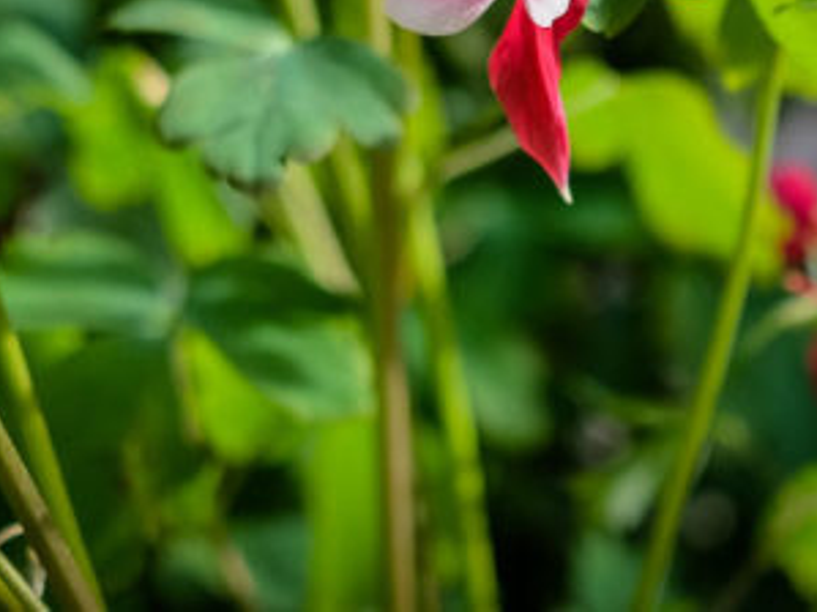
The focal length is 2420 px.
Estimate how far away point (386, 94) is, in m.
0.286
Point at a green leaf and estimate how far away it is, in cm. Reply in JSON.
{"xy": [263, 86], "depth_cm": 28.9}
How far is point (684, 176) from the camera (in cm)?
36.9
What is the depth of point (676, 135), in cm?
36.2
